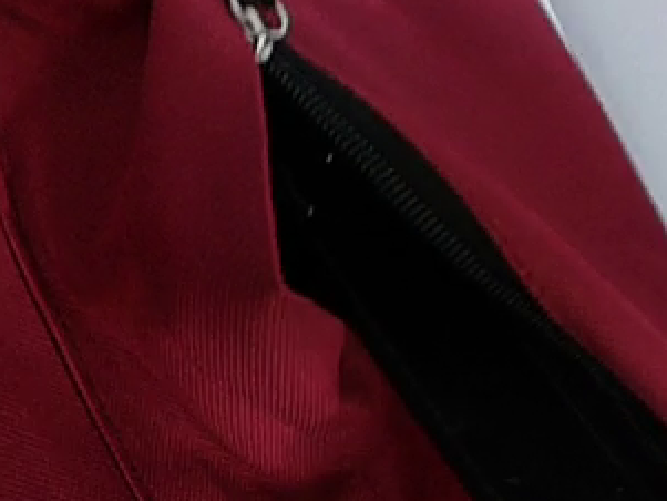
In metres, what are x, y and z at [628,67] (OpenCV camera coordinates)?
(0.283, -0.179, 0.677)

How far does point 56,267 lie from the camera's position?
15.6 centimetres

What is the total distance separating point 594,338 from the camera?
13.5 centimetres

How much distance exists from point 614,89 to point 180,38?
638 millimetres

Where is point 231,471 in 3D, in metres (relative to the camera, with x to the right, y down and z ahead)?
(-0.021, 0.044, 0.149)

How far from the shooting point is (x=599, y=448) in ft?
0.44

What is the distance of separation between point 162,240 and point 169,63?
3.4 centimetres

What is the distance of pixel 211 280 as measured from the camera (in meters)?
0.14

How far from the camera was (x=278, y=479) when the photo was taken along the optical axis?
0.493 feet

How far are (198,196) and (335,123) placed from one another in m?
0.03

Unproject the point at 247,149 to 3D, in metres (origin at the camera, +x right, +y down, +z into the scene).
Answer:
(-0.016, -0.018, 0.138)

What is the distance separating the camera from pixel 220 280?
14.2cm

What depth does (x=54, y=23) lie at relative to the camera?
0.550ft

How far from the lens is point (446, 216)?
0.14 meters

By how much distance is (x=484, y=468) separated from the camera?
0.14m

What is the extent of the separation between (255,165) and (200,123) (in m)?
0.01

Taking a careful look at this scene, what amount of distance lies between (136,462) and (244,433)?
23 millimetres
